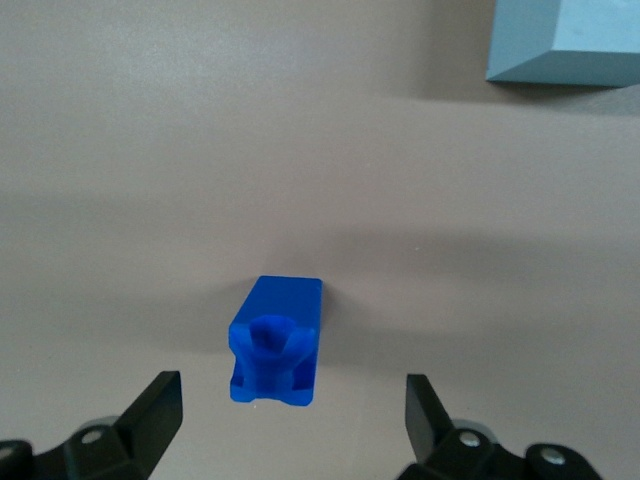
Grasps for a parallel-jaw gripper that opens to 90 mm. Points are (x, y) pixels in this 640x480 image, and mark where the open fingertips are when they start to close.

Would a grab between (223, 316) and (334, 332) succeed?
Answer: Yes

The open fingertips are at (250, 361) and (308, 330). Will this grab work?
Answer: No

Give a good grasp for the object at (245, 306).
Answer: [[219, 341], [338, 347]]

